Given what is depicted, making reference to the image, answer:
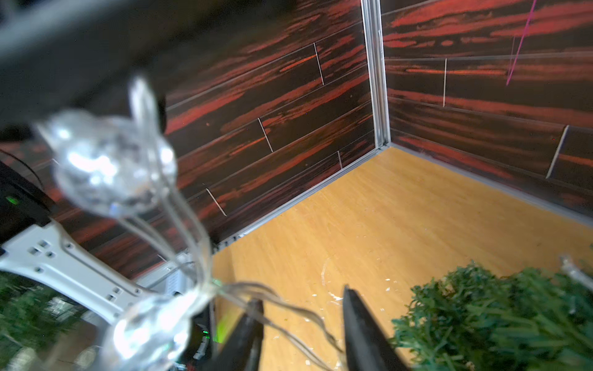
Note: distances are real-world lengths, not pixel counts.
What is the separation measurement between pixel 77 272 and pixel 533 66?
788mm

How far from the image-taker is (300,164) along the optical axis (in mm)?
745

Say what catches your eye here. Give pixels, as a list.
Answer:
- string lights (106,166)

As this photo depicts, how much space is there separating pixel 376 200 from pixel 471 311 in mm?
453

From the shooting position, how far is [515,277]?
6.25 inches

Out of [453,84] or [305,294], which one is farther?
[453,84]

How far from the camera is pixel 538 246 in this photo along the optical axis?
1.238 ft

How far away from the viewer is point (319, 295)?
1.442ft

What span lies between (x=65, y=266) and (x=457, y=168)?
83.4 centimetres

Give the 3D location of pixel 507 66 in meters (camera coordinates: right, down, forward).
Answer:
(0.402, -0.212, 0.400)

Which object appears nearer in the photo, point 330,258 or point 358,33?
point 330,258

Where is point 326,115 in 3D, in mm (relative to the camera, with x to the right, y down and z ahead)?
(91, -220, 712)

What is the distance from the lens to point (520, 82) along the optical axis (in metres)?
0.39

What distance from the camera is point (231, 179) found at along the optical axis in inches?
26.05

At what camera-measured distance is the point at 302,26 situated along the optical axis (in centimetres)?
57.1

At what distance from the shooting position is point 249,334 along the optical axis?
0.07 m

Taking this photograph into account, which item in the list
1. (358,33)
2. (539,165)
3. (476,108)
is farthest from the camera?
(358,33)

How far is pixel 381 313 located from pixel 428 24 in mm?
613
